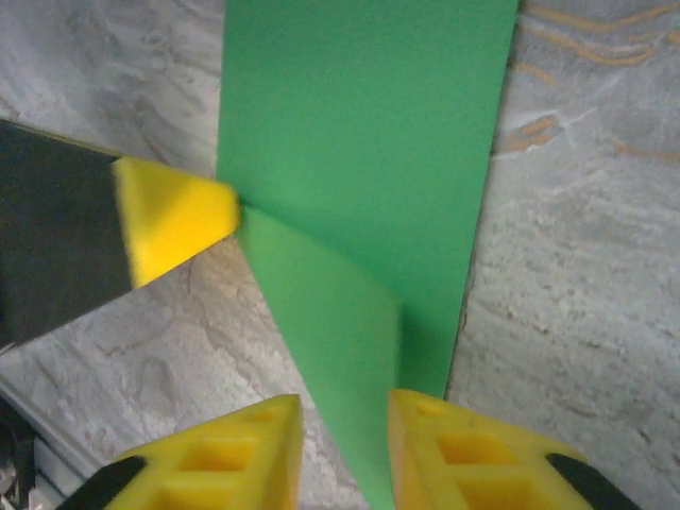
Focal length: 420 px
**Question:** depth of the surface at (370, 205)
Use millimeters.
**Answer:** ~120 mm

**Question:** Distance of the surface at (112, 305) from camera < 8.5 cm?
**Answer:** No

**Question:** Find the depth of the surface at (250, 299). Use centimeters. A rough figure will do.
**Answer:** ~15 cm

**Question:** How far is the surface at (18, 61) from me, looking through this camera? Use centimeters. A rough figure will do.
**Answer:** ~23 cm

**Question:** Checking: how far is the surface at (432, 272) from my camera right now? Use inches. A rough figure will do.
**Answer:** ~4 in

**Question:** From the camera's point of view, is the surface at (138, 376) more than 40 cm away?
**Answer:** No

